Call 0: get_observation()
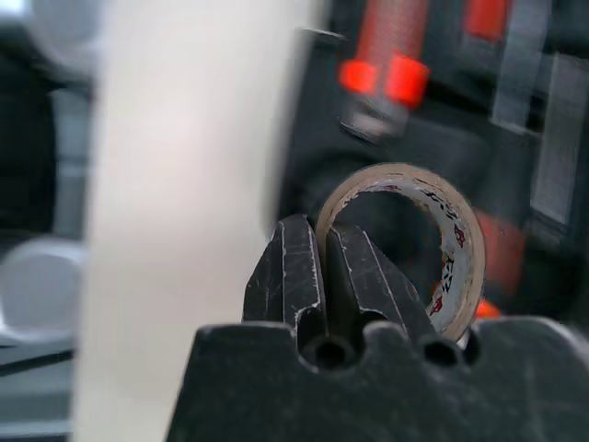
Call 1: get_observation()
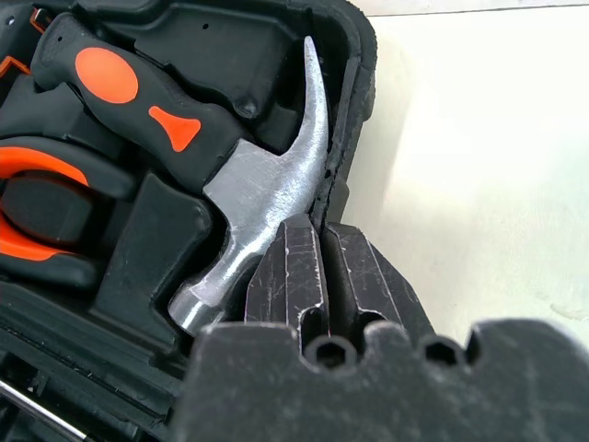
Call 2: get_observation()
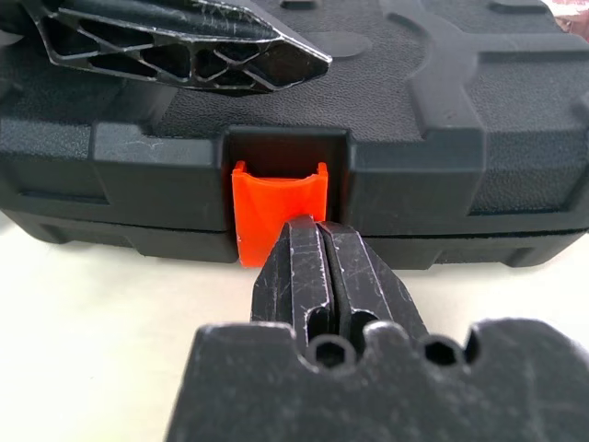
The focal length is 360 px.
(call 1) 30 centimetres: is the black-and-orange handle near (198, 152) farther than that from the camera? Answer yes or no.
No
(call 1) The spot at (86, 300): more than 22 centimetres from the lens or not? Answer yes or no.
No
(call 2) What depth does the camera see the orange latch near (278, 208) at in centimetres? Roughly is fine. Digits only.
10
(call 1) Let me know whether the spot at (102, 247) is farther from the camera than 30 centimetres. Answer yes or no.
No
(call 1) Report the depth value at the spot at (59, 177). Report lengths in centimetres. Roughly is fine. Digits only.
13
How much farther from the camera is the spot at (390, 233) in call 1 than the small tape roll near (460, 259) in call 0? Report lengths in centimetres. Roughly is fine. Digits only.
3
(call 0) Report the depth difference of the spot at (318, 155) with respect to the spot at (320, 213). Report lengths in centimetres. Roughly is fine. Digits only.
6
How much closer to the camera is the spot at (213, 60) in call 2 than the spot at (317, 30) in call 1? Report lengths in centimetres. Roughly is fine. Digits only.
2
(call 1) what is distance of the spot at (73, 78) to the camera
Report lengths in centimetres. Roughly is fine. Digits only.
13
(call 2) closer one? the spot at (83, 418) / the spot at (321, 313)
spot at (321, 313)
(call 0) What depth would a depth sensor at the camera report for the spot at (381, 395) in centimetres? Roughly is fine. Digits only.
5
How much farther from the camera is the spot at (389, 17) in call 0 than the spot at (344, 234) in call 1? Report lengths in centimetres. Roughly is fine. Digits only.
7
